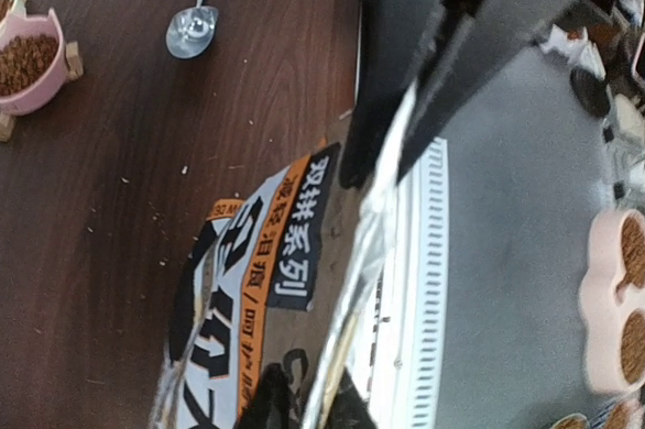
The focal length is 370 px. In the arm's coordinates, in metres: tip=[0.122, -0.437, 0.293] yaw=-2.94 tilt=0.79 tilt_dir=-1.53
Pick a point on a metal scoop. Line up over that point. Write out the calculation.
Metal scoop: at (192, 29)
Where the gripper would land: (261, 334)
Error right in the picture ≈ -0.101 m
Error up in the picture ≈ 0.335 m
Picture right, in the arm's axes = (cos(yaw), sin(yaw)) = (cos(-2.94), sin(-2.94)) = (-0.980, -0.200)
Picture up, in the arm's axes = (-sin(yaw), cos(yaw)) = (0.200, -0.980)
Move = error right × picture right + error up × picture up = -0.101 × (-0.980, -0.200) + 0.335 × (0.200, -0.980) = (0.166, -0.308) m
Goal = tip + move = (0.122, -0.437) + (0.166, -0.308) = (0.288, -0.745) m
Distance to move = √(0.166² + (-0.308)²) = 0.350 m
Lined up already (within 0.02 m)? 0.350 ≥ 0.02, so no
